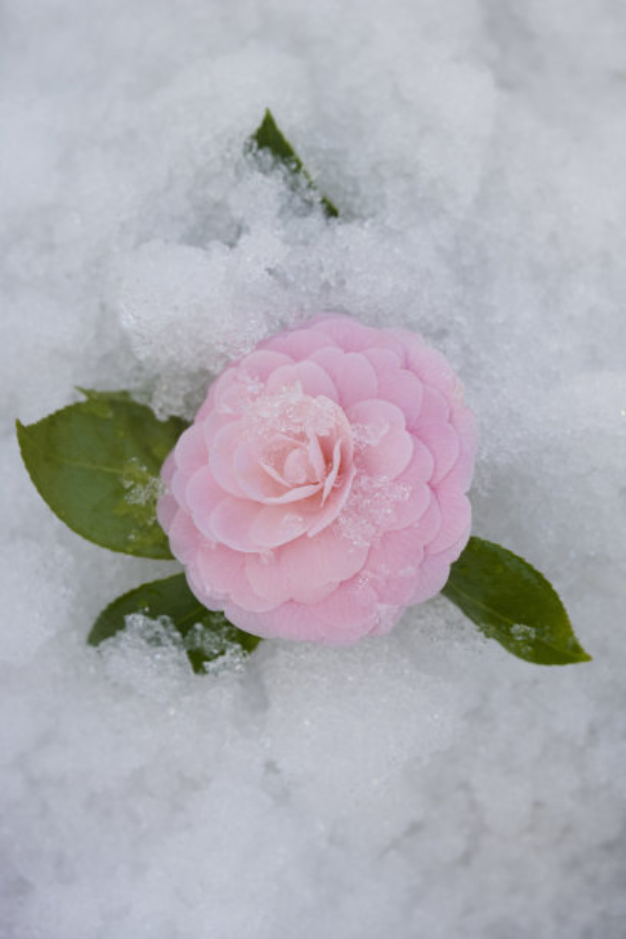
further back: point (408, 375) or point (543, 714) = Point (543, 714)
the pink petal @ (278, 622) distance to camera = 33.4 centimetres
measured depth of the green leaf @ (180, 619) = 38.2 centimetres
